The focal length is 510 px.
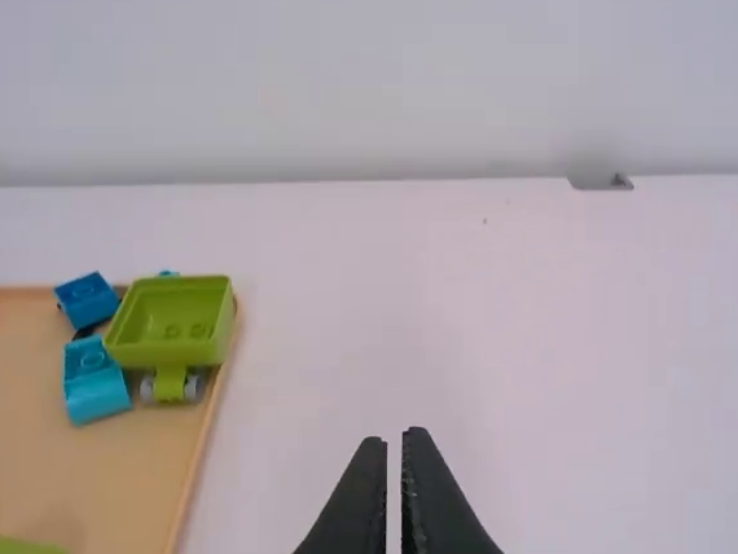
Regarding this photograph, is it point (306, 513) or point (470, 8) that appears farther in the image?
point (470, 8)

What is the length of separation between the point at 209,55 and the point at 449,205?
278 mm

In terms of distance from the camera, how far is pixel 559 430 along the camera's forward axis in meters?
0.291

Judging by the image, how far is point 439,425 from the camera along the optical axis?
0.297 m

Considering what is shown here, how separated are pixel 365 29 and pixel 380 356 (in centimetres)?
32.5

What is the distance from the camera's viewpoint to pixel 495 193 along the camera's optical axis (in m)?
0.521

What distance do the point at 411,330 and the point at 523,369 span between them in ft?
0.268

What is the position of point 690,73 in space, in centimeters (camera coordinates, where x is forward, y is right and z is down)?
(50.8, 33.6, -21.3)

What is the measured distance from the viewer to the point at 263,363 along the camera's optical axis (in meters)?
0.340

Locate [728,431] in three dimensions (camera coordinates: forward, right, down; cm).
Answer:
(28.5, 21.1, 9.1)

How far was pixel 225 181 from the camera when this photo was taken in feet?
1.897

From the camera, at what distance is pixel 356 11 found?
47.5cm

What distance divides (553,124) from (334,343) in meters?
0.361

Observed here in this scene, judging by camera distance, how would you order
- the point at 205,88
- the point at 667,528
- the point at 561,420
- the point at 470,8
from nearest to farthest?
the point at 667,528
the point at 561,420
the point at 470,8
the point at 205,88

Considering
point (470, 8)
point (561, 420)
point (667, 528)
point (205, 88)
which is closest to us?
point (667, 528)

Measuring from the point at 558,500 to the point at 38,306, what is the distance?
38.4 centimetres

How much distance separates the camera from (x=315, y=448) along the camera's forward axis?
28.8 cm

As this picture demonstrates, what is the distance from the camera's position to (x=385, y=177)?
1.891ft

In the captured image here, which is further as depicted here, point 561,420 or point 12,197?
point 12,197

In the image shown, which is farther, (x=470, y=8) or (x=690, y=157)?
(x=690, y=157)

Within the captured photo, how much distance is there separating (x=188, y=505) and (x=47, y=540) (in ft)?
0.213

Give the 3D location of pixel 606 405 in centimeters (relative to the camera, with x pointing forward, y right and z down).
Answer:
(30.3, 14.6, 7.9)

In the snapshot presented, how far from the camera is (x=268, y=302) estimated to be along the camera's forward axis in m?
0.390
